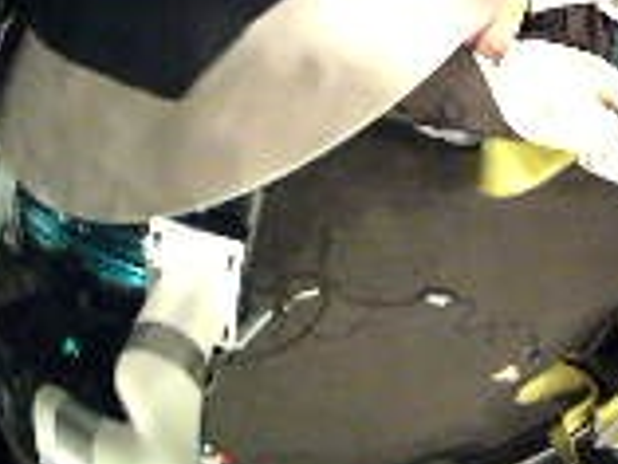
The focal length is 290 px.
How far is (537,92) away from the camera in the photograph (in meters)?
0.34

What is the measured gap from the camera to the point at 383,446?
201.1 cm

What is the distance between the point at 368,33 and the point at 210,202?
223mm

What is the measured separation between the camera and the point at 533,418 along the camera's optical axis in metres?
2.09

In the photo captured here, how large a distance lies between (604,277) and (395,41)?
2.16 meters

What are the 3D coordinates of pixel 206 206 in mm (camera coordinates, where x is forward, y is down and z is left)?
(327, -23, 106)

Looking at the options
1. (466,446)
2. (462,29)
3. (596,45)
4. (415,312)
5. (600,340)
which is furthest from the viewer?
(466,446)

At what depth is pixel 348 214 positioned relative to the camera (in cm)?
114.7

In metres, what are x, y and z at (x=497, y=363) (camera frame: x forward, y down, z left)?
(1.598, 0.925, -1.107)

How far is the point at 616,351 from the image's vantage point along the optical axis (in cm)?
159.0

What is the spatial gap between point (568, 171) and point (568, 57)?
3.454ft

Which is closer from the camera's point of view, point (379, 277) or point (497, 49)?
point (497, 49)

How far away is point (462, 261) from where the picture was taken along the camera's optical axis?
122.9cm

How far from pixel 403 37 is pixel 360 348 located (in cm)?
147.1

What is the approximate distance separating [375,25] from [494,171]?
0.55 meters

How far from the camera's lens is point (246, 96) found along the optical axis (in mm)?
275

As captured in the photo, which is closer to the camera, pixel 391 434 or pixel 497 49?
pixel 497 49

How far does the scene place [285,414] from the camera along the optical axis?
1.78m

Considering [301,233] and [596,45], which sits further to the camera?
[301,233]

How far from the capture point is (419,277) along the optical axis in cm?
127.0

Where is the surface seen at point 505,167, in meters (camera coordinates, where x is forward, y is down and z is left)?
(0.593, -0.155, -0.460)

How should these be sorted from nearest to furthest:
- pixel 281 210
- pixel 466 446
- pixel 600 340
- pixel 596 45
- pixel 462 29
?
pixel 462 29 < pixel 596 45 < pixel 281 210 < pixel 600 340 < pixel 466 446

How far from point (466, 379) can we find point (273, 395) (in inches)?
46.05
